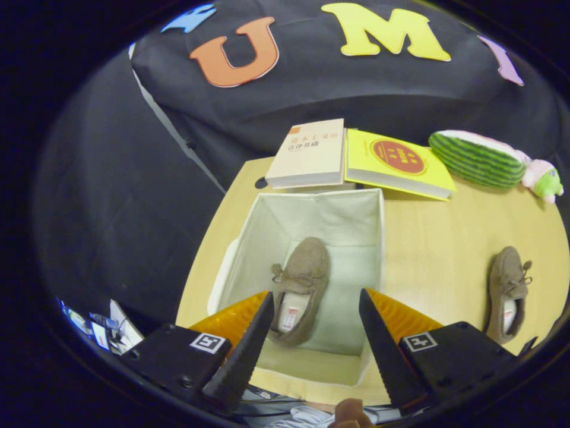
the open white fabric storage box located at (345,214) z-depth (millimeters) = 277
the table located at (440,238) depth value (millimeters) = 286
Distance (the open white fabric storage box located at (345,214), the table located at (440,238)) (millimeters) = 225
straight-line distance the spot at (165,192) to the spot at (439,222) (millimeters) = 991
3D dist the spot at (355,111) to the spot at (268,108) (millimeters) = 303
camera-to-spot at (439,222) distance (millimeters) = 307
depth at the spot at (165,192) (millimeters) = 748
